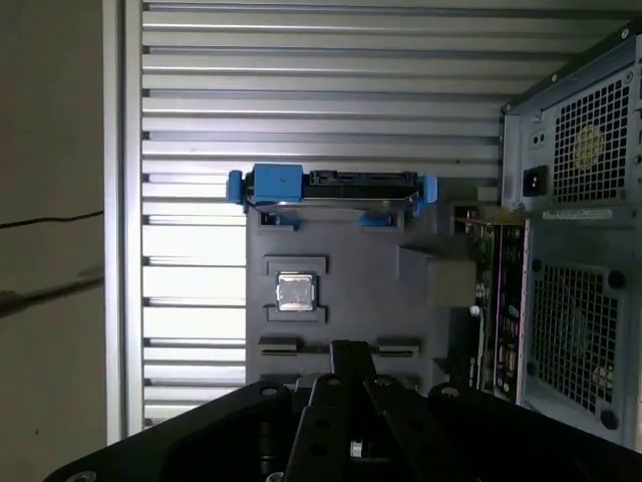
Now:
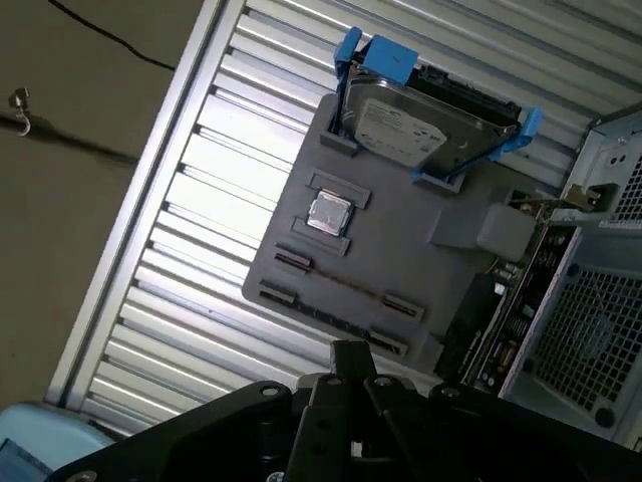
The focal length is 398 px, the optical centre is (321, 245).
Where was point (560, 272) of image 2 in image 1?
[526, 269]
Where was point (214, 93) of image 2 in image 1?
[147, 223]
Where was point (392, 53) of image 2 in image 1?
[277, 176]
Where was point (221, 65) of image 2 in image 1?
[143, 194]
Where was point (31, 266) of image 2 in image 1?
[61, 396]
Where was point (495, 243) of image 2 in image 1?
[444, 299]
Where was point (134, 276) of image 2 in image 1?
[145, 415]
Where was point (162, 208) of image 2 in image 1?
[143, 342]
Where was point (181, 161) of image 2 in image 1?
[143, 295]
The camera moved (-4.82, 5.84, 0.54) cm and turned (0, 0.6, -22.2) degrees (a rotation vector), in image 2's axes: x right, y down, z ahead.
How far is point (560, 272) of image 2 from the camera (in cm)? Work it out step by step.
Match in image 1: (526, 269)
Lens distortion: small
With the camera's turn undone = (526, 269) rotated by (0, -0.6, 22.2) degrees = (497, 343)
Disparity in y = 343 - 272 = 71 px
Pixels from centre = 343 - 245 = 98 px
Depth = (focal length · move down - pixels from centre · move ahead) / disparity = (398 · 5.84 - 98 · 0.54) / 71 = (2324.32 - 52.92) / 71 = 2271.4 / 71 = 32.0 cm
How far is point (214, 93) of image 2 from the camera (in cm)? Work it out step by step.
Match in image 1: (147, 223)
Lens distortion: small
With the camera's turn undone = (147, 223) rotated by (0, -0.6, 22.2) degrees = (163, 158)
Disparity in y = 158 - 93 = 65 px
Pixels from centre = 158 - 245 = -87 px
Depth = (focal length · move down - pixels from centre · move ahead) / disparity = (398 · 5.84 - (-87) · 0.54) / 65 = (2324.32 - (-46.98)) / 65 = 2371.3 / 65 = 36.5 cm
